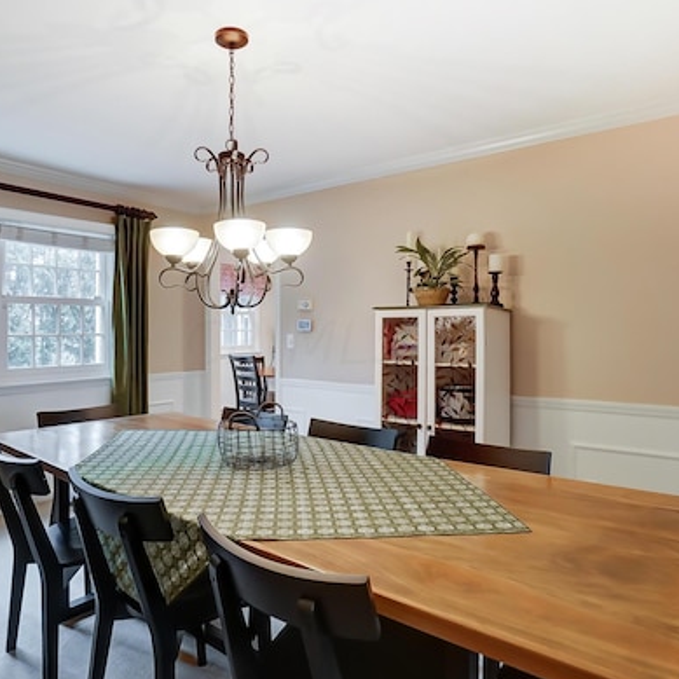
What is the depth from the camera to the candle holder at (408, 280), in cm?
361.3
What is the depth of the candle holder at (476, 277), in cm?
333.0
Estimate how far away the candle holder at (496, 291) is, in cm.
318.8
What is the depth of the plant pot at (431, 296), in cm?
323.2
